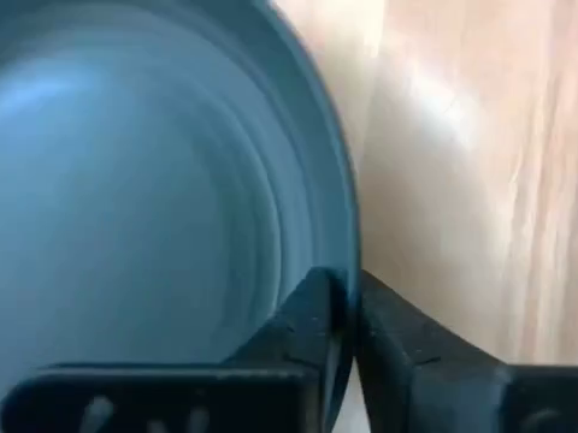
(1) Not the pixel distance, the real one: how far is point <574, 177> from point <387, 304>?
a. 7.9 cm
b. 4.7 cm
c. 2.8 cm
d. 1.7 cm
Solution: a. 7.9 cm
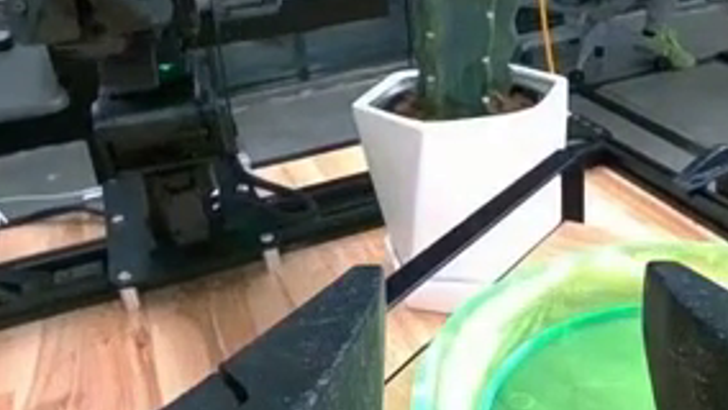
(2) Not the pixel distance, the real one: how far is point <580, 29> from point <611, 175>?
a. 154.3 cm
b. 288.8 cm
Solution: b. 288.8 cm
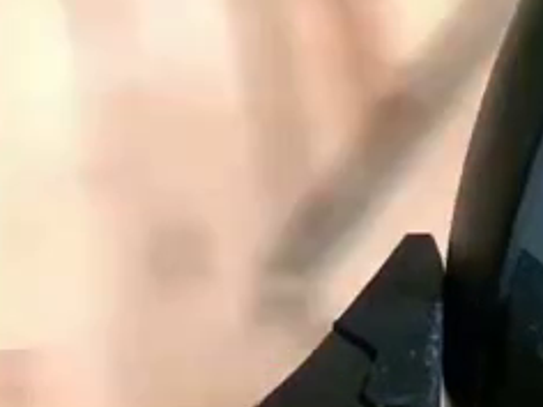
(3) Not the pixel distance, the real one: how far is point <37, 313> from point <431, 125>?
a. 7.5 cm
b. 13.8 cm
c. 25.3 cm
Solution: c. 25.3 cm
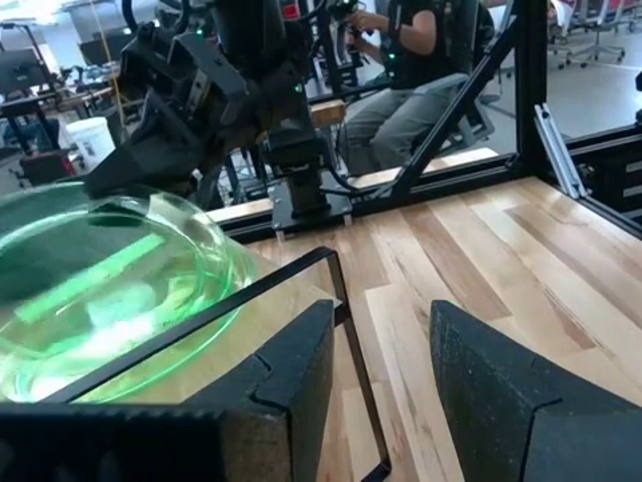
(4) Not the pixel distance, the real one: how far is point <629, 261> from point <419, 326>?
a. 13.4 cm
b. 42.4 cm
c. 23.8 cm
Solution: c. 23.8 cm
